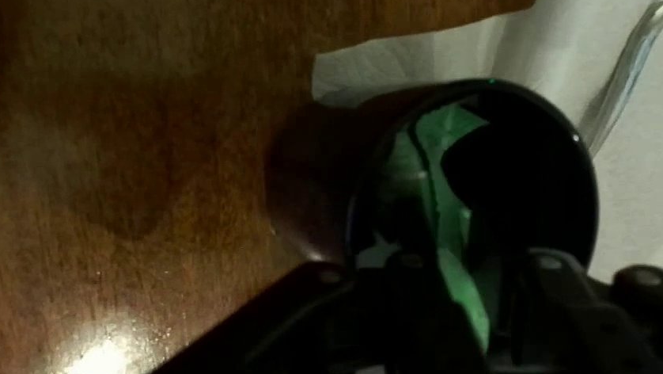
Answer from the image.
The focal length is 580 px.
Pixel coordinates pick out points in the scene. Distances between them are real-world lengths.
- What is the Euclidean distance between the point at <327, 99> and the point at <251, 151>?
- 3.7 centimeters.
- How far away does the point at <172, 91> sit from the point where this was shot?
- 21.8 centimeters.
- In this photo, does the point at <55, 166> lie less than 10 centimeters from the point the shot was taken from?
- No.
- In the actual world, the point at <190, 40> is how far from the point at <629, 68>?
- 21.4 centimeters.
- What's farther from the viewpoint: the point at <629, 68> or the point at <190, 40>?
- The point at <629, 68>.
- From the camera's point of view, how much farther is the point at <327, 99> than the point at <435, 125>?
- 4.8 centimeters.
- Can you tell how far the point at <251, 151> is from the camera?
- 23.2 centimeters.
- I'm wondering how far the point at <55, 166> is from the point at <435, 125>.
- 13.5 centimeters.
